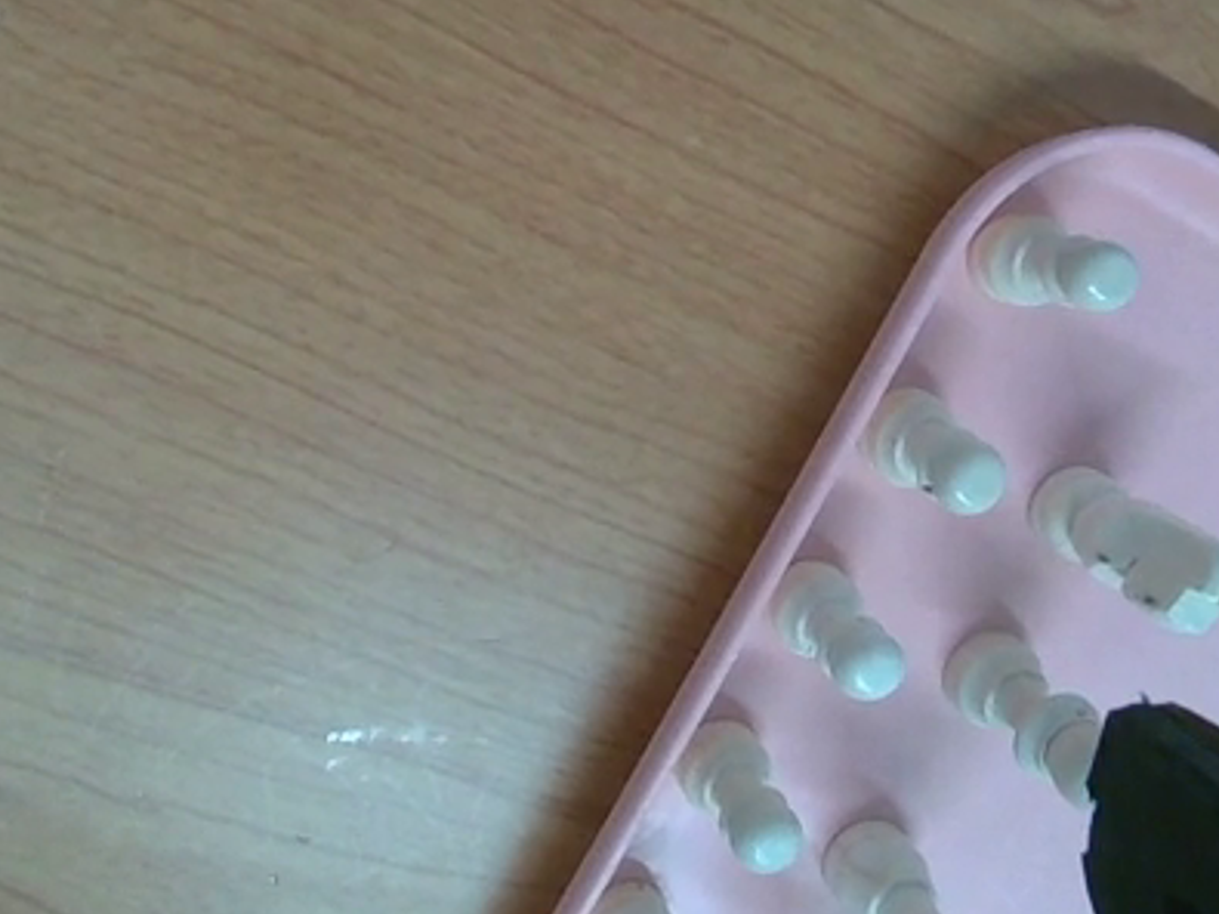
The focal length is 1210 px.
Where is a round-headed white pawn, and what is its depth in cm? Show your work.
Position in the image: (918, 446)
Edges: (911, 486), (961, 427)
Size in the image = sqrt((961 - 911)^2 + (486 - 427)^2) = 77 px
Real size: about 1.2 cm
Distance from the camera = focal length * real size / size in the image = 1210 * 1.2 / 77 = 18.9 cm
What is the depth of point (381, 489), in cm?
19.5
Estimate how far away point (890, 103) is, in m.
0.196
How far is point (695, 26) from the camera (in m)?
0.187
